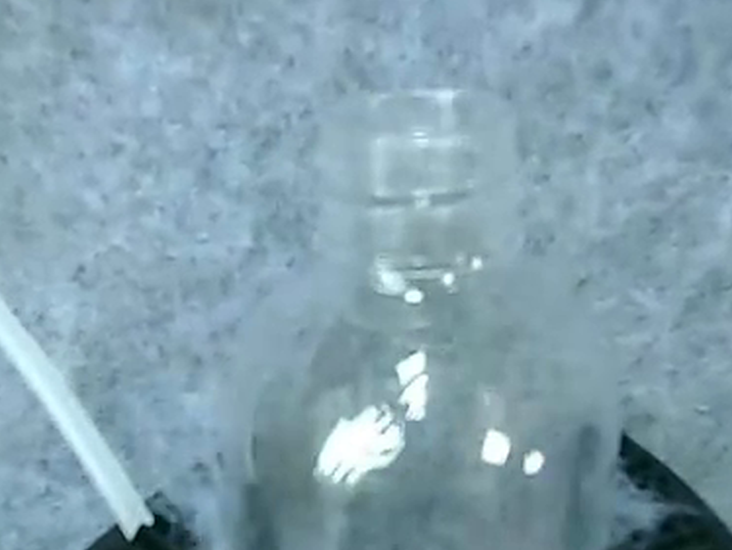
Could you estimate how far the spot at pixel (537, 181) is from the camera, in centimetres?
Depth: 10.8cm.
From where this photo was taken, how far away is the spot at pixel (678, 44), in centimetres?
Close to 10.2cm.
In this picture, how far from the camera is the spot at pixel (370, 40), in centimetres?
It's about 10.1cm away.
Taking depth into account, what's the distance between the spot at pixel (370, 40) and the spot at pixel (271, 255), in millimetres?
Approximately 29mm.
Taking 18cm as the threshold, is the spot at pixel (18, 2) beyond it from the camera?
No.
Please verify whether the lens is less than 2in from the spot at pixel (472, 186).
No.
